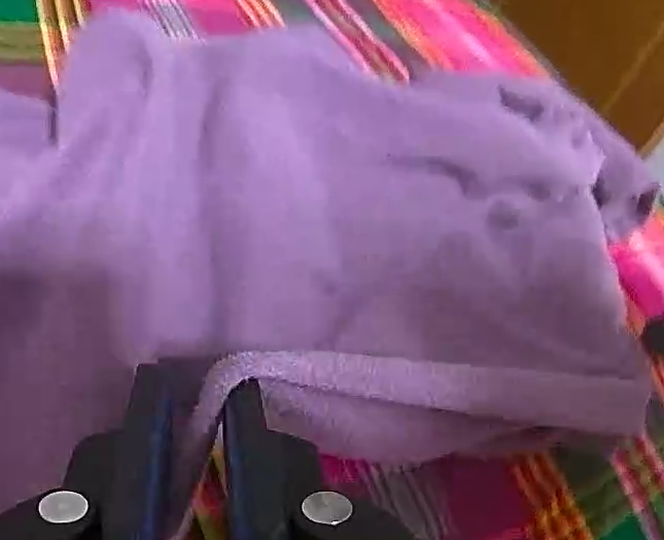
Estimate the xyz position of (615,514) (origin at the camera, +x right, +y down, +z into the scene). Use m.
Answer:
(0.126, 0.105, 0.240)

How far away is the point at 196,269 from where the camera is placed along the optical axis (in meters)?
0.158

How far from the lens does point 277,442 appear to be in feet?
0.317

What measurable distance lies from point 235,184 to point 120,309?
0.153 feet

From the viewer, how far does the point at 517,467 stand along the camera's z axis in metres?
0.234

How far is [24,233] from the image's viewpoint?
0.144 metres

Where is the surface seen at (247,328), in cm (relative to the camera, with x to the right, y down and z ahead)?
(-2.1, 1.5, 15.7)

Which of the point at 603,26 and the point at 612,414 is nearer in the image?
the point at 612,414

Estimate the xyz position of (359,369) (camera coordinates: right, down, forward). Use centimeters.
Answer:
(0.6, 2.2, 13.7)

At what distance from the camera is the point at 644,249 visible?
1.335ft

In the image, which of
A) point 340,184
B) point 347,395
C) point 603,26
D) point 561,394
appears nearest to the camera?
point 347,395

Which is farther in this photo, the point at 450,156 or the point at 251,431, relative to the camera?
the point at 450,156

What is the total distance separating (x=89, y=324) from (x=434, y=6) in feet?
1.613

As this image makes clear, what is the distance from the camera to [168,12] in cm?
33.1

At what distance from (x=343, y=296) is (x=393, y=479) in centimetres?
7.5

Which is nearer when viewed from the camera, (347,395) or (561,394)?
(347,395)

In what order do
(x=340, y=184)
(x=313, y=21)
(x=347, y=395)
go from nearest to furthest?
1. (x=347, y=395)
2. (x=340, y=184)
3. (x=313, y=21)

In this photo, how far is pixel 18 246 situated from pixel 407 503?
0.146 metres

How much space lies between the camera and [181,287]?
0.154 metres

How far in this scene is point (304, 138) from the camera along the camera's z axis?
190 millimetres

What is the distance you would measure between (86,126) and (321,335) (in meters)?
0.087

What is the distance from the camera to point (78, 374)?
0.139 metres

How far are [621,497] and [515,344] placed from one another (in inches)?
5.08
